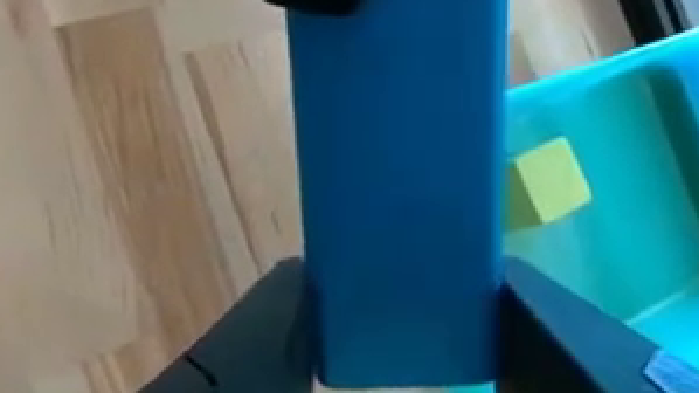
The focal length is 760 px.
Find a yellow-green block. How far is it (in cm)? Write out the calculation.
Location: (550, 192)
Endpoints: (524, 155), (554, 221)
Apparent span = sqrt((554 - 524)^2 + (221 - 155)^2) = 72 px
True span ≈ 3.0 cm
Distance = focal length * true span / apparent span = 760 * 3.0 / 72 = 31.7 cm
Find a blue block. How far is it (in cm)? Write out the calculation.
Location: (398, 66)
Endpoints: (292, 65), (502, 69)
Apparent span = sqrt((502 - 292)^2 + (69 - 65)^2) = 210 px
True span ≈ 2.3 cm
Distance = focal length * true span / apparent span = 760 * 2.3 / 210 = 8.3 cm
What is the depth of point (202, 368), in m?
0.072
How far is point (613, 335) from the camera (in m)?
0.079
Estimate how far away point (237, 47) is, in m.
0.311
